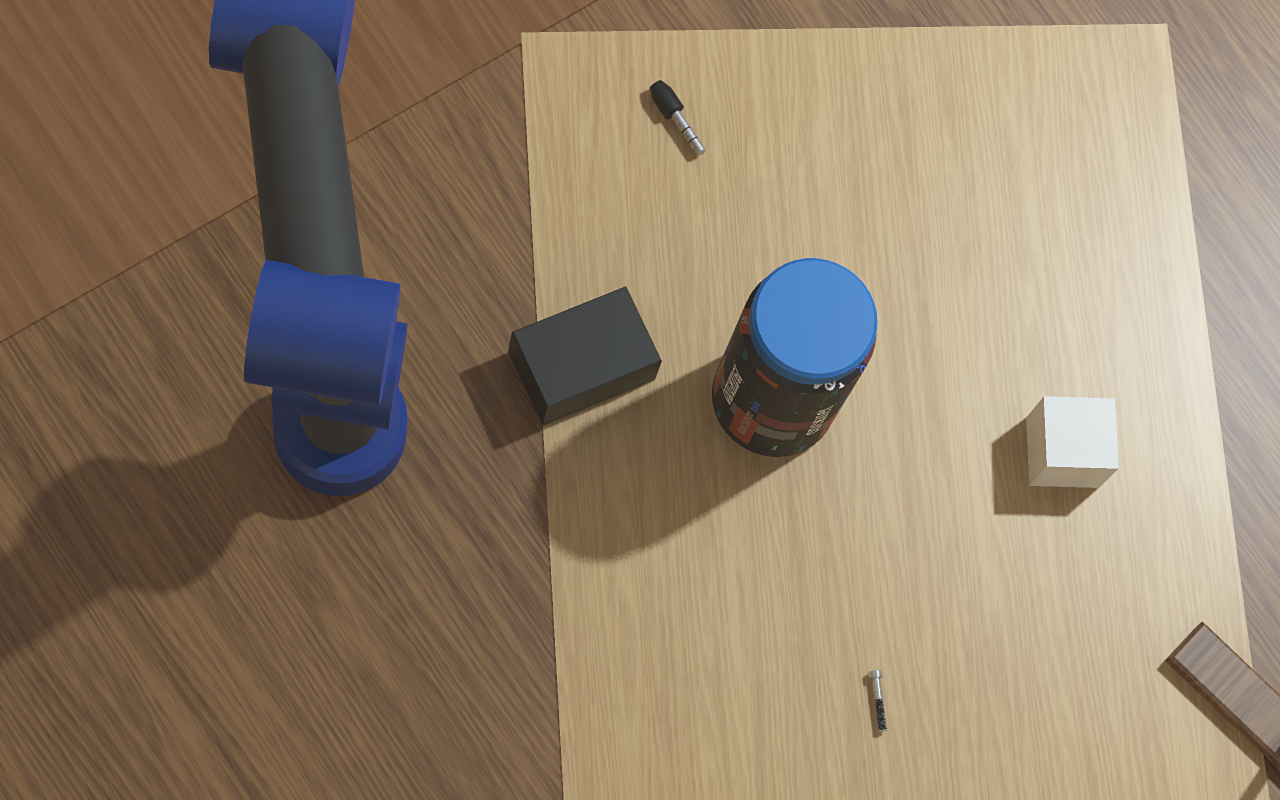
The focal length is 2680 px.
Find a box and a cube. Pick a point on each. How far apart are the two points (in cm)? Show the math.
Box: pixel (584, 355), depth ~ 149.9 cm
Cube: pixel (1072, 442), depth ~ 150.9 cm
Gap across the image ~ 27.9 cm
Depth gap = 150.9 - 149.9 = 1.0 cm
Total distance = sqrt(gap across the image**2 + depth gap**2) = sqrt(27.9**2 + 1.0**2) = 27.9 cm
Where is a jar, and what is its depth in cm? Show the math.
Location: (794, 357)
Edges: (735, 328), (853, 387)
Size in the image = sqrt((853 - 735)**2 + (387 - 328)**2) = 132 px
True size ~ 7.0 cm
Distance from the camera = focal length * true size / size in the image = 2680 * 7.0 / 132 = 142.1 cm
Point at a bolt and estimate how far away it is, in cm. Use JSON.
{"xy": [878, 698], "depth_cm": 149.0}
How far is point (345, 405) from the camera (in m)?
1.371
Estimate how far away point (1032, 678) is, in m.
1.509
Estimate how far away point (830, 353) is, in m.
1.397
